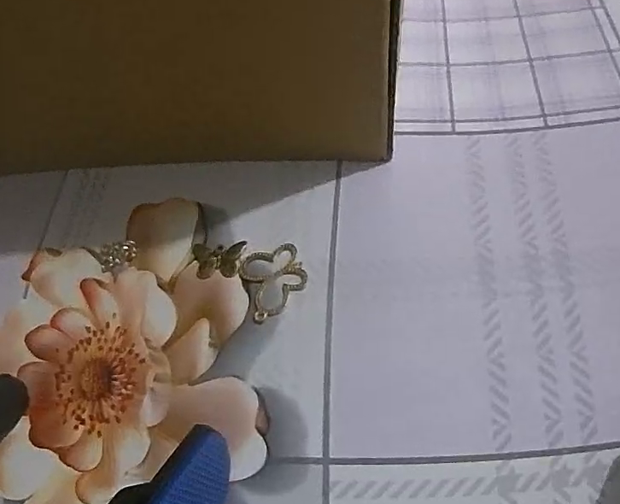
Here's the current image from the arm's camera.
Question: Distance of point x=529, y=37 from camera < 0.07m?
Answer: no

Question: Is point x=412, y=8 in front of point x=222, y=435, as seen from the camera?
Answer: no

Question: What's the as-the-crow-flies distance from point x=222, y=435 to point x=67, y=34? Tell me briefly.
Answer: Approximately 0.106m.

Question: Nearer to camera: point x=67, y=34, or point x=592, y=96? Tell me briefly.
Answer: Point x=67, y=34, I think.

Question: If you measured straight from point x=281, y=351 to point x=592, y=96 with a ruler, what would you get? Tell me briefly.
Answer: Just about 0.121m.

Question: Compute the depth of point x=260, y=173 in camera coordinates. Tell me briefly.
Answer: About 0.158m.

